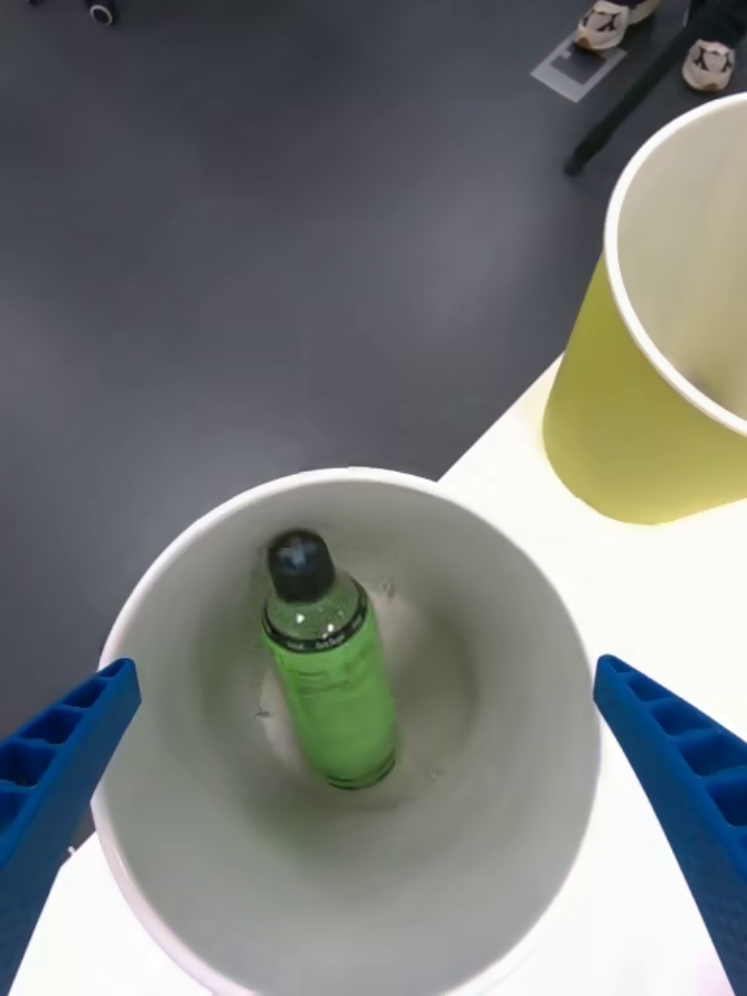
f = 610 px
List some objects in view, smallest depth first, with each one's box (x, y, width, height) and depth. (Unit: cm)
white bucket: [93, 470, 506, 526]; 29.1 cm
green bottle: [263, 529, 132, 260]; 30.7 cm
yellow bucket: [543, 95, 204, 428]; 32.3 cm
white sneaker: [682, 40, 54, 52]; 151.9 cm

